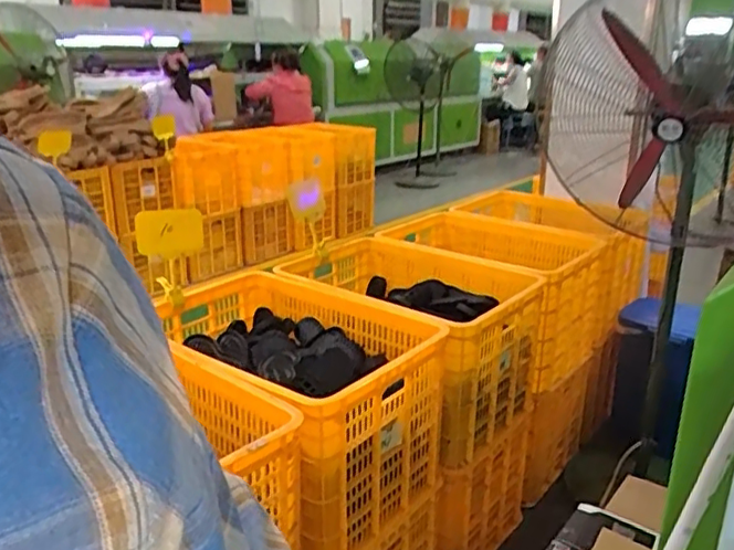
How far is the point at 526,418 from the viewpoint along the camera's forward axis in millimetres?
1890

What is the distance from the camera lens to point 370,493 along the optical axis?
1.29 m

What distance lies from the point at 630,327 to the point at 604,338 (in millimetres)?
99

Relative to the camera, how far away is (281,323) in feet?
5.59

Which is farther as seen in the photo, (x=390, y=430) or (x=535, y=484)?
(x=535, y=484)

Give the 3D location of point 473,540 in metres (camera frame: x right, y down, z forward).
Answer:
(0.295, 0.736, 1.799)

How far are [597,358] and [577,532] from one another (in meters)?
1.12

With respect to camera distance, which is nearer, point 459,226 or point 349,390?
point 349,390

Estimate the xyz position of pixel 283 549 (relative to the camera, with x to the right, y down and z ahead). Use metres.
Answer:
(-0.047, 0.154, 0.364)

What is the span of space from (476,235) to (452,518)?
45.93 inches

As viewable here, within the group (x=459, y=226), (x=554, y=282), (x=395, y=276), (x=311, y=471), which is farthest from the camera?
(x=459, y=226)

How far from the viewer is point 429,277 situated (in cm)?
205.2

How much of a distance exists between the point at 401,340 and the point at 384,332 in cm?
5.5

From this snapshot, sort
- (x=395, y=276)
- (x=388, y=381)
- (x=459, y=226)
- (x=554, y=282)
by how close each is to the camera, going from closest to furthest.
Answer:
(x=388, y=381)
(x=554, y=282)
(x=395, y=276)
(x=459, y=226)

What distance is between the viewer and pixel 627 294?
2.43 metres

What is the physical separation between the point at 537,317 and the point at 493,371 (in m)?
0.28

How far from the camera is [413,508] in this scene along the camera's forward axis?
145.1 cm

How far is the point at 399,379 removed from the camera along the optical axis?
129.5cm

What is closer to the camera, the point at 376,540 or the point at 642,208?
the point at 376,540

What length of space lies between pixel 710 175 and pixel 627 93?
0.34m

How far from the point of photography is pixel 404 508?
1415mm

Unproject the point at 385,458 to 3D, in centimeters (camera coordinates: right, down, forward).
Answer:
(3.7, 37.0, 130.6)

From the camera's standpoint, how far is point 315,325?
5.423ft
